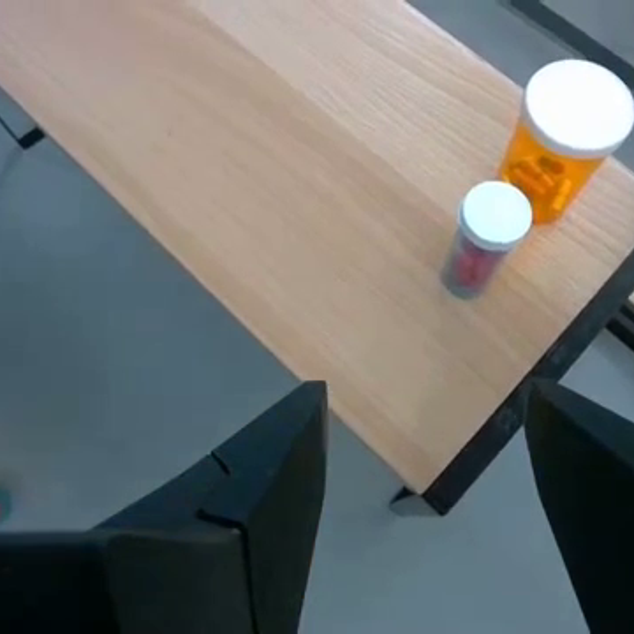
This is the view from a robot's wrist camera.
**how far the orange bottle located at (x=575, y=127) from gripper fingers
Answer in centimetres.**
The orange bottle located at (x=575, y=127) is 15.9 cm away.

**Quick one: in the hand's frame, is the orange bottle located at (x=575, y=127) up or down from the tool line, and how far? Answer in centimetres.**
For the arm to point straight at the orange bottle located at (x=575, y=127), its up/down shift in the end effector's frame is 4.6 cm up.

